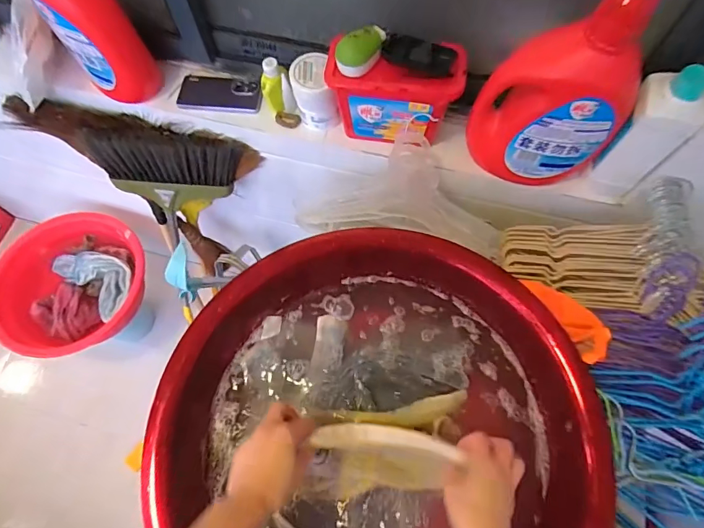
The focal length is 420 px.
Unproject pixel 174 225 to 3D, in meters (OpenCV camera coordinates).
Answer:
(-0.452, -0.097, 1.069)

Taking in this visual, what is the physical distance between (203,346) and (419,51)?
542 mm

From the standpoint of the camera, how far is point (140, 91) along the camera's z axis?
82.6cm

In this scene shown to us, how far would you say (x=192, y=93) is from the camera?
0.84 m

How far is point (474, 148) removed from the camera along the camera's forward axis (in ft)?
2.38

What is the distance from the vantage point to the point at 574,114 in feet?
1.90

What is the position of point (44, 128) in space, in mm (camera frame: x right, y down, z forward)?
(-684, -302, 935)

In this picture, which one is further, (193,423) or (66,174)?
(66,174)

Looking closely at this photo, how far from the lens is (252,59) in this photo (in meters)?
0.85

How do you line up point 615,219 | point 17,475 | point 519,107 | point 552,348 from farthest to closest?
point 17,475 > point 615,219 > point 519,107 > point 552,348

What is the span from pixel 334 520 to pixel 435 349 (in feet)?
0.90

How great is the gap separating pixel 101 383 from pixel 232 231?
54.22 inches

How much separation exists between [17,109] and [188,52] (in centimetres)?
41.6

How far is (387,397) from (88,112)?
87.6 cm

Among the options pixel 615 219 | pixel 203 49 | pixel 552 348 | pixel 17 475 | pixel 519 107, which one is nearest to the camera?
pixel 552 348

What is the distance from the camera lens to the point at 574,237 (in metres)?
0.71

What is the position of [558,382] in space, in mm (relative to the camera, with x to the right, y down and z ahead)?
(280, 161, 571)

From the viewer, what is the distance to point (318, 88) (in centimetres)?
70.3

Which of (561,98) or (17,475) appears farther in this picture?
(17,475)

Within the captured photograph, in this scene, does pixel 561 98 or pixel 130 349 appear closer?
pixel 561 98

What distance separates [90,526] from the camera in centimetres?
198.4

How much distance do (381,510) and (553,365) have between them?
30.5 cm

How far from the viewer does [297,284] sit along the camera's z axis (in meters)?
0.67
